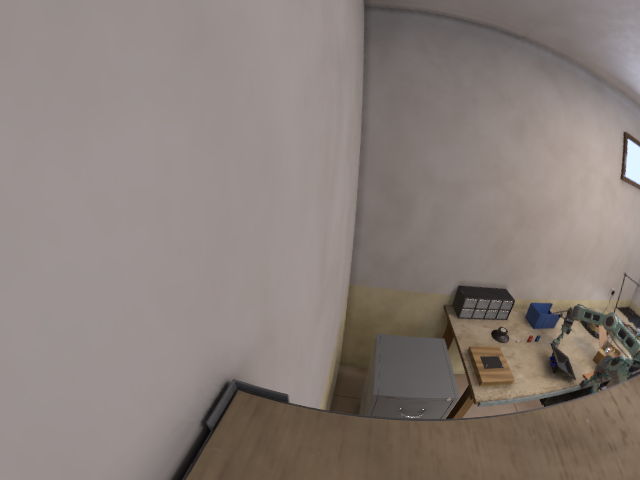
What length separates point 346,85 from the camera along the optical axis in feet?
1.791

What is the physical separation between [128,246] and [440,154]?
4.876 feet

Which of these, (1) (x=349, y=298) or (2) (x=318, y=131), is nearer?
(2) (x=318, y=131)

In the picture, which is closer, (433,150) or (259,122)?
(259,122)

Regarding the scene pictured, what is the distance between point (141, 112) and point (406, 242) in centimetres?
152.6

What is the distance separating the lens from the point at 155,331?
0.080 meters

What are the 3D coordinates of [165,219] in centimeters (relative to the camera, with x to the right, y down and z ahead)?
(-5.9, -0.8, 8.4)

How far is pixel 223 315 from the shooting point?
134 millimetres

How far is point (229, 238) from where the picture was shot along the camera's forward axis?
0.135 m

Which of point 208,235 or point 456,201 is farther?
point 456,201

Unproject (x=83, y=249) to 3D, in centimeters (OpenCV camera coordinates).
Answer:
(-6.7, 0.3, 4.9)

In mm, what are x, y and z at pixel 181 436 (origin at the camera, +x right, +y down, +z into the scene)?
(-71, 100, 86)

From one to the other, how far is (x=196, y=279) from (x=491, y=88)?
5.515 feet

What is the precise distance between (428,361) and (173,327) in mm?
1281

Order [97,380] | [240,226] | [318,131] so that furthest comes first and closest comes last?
[318,131], [240,226], [97,380]

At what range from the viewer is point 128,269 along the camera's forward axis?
67 mm

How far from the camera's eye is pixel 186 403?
0.312ft

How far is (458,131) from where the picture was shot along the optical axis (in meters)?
1.185

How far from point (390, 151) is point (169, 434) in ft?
4.749

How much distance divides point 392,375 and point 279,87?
1.171 m

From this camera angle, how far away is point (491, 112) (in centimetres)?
109.3

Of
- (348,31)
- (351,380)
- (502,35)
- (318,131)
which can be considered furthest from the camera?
(351,380)

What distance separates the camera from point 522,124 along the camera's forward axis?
3.470ft
